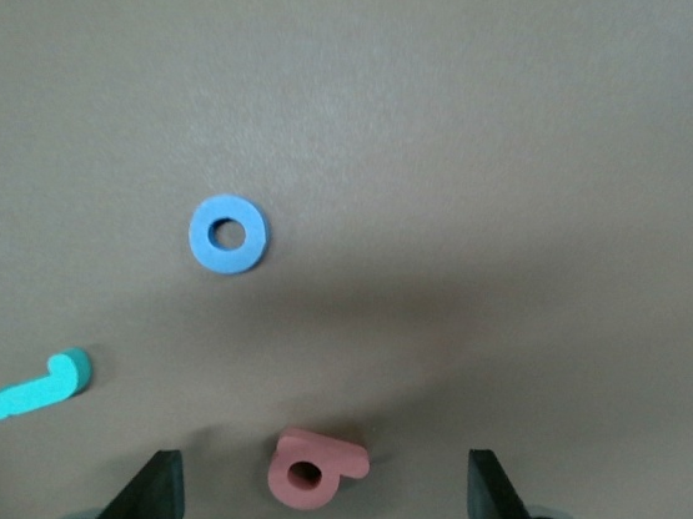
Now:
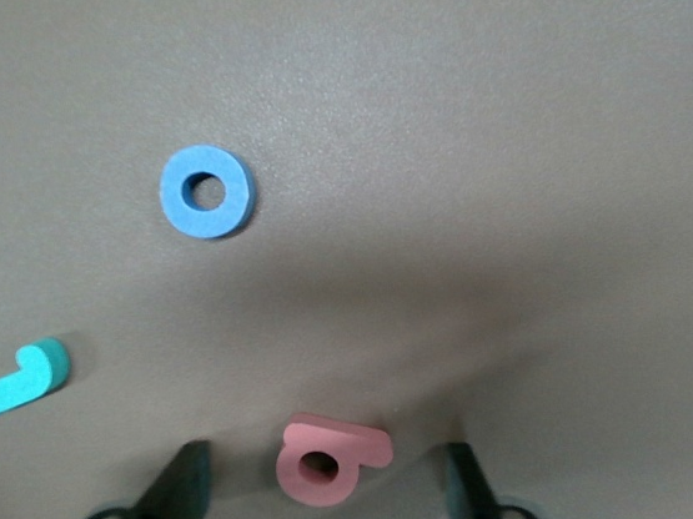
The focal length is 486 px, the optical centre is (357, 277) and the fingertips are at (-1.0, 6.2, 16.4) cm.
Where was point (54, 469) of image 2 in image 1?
[67, 464]
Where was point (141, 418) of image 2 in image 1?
[151, 424]
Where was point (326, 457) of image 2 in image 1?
[311, 466]
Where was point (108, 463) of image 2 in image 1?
[116, 461]
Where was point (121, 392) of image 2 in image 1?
[135, 399]
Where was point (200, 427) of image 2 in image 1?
[202, 434]
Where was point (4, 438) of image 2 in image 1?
[26, 434]
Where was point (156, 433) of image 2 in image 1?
[163, 437]
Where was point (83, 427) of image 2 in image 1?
[98, 428]
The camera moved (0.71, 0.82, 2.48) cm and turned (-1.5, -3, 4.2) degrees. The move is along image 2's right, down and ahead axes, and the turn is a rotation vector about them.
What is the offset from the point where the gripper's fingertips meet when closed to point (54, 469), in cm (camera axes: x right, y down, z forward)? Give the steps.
In image 1: (67, 464)
Lens distortion: small
Without the rotation = (67, 464) rotated by (1.5, 3, -4.2) degrees = (116, 463)
Parallax in x = 116 - 54 = 62 px
Pixels from centre = 116 - 357 = -241 px
Depth = (focal length · move right - pixels from centre · move ahead) / parallax = (486 · 0.71 - (-241) · 2.48) / 62 = (345.06 - (-597.68)) / 62 = 942.74 / 62 = 15.2 cm
Right of the camera ≈ -9.6 cm
Down from the camera ≈ 6.1 cm
Offset = (right, down, depth) - fingertips = (-9.6, 6.1, 15.2) - (-1.0, 6.2, 16.4) = (-8.6, -0.1, -1.2) cm
Between the fingers? no
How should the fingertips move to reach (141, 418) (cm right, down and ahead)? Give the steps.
In image 1: (151, 424)
Lens distortion: small
Without the rotation = (151, 424) rotated by (1.5, 3, -4.2) degrees = (192, 421)
Parallax in x = 192 - 141 = 51 px
Pixels from centre = 192 - 357 = -165 px
Depth = (focal length · move right - pixels from centre · move ahead) / parallax = (486 · 0.71 - (-165) · 2.48) / 51 = (345.06 - (-409.2)) / 51 = 754.26 / 51 = 14.8 cm
Right of the camera = (x - centre x) · depth / focal length = (141 - 357) · 14.8 / 486 = -6.6 cm
Down from the camera = (y - centre y) · depth / focal length = (418 - 277) · 14.8 / 486 = 4.3 cm
Offset = (right, down, depth) - fingertips = (-6.6, 4.3, 14.8) - (-1.0, 6.2, 16.4) = (-5.6, -1.9, -1.6) cm
Between the fingers? no
